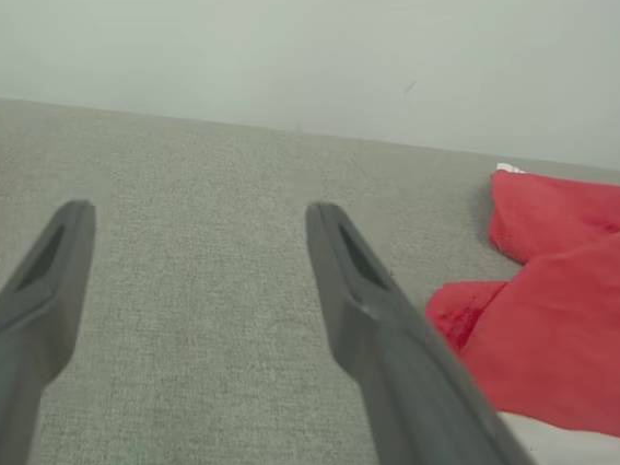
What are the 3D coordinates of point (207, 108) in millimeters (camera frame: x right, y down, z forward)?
(-122, -150, 621)

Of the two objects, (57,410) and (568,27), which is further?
(568,27)

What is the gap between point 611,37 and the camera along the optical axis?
2.244 ft

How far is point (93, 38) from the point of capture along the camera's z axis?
1.797 ft

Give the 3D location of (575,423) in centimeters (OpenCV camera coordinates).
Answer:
(9.9, 7.3, 23.2)

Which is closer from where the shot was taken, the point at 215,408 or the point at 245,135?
the point at 215,408

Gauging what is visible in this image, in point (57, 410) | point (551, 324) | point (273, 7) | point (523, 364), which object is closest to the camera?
point (57, 410)

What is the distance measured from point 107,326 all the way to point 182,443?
64mm

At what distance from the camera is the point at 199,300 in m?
0.256

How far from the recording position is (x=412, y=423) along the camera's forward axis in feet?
0.238

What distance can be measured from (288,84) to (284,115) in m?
0.038

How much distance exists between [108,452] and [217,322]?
7.8cm

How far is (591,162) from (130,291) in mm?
700

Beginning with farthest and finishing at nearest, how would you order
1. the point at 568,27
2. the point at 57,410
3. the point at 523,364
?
the point at 568,27 → the point at 523,364 → the point at 57,410

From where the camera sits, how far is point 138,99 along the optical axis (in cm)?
59.6

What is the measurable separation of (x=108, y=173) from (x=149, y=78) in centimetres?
30.0

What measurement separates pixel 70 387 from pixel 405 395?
171 millimetres

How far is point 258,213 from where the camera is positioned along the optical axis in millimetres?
329

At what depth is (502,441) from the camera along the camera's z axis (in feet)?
0.230

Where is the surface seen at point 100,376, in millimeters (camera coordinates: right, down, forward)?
(-86, 61, 209)

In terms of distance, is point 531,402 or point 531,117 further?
point 531,117

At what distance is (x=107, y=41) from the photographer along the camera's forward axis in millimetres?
553

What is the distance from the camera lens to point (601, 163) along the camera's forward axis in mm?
779
